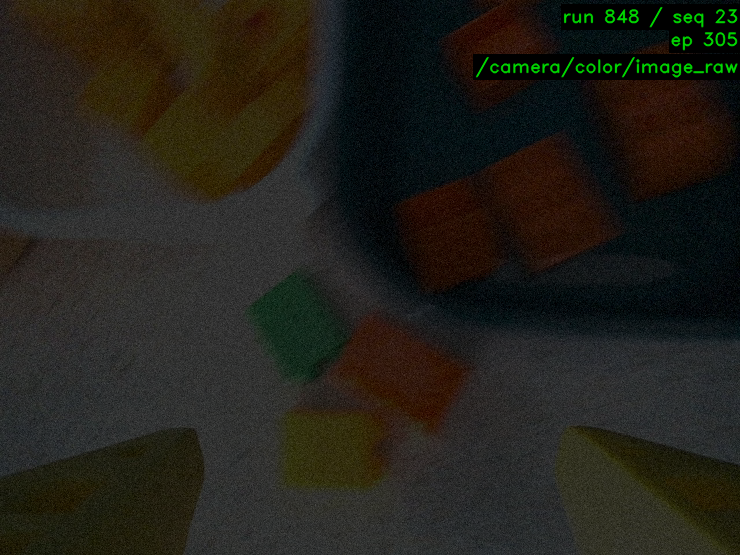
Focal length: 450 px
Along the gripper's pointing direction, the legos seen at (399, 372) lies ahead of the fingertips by 77 millimetres.
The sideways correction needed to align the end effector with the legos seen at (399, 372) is 9 millimetres to the right.
